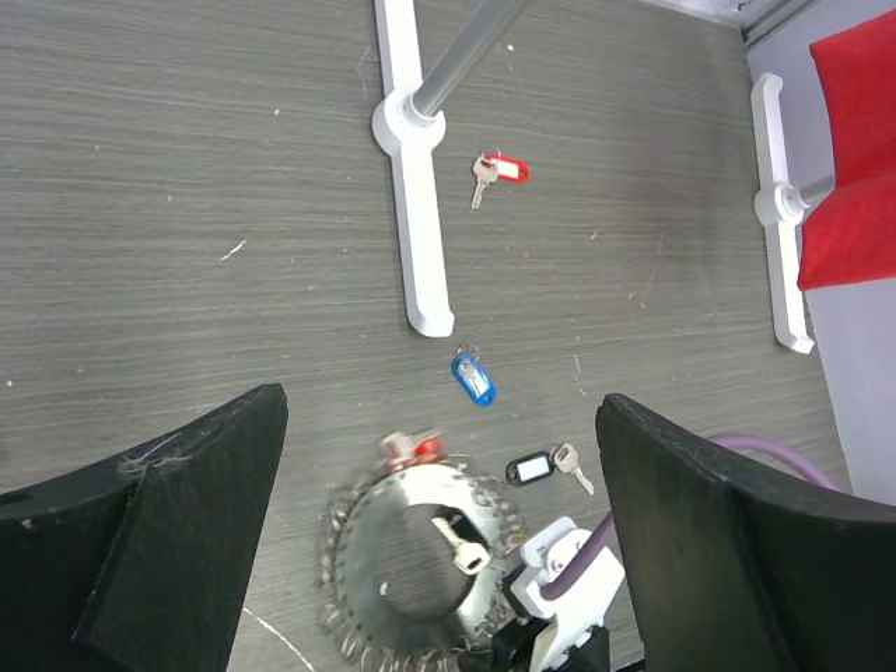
On the horizontal axis of the image, the gripper is positioned relative to the black-tagged key at (529, 469) on the left.
Of the red-headed key at (413, 450) and the red-tagged key at (507, 171), the object located closer to the end-effector's fingertips is the red-headed key.
Vertical direction in the photo, the blue-tagged key at (473, 380) to the bare key at (458, 546): down.
To line up with the blue-tagged key at (473, 380), the gripper should sidestep right.
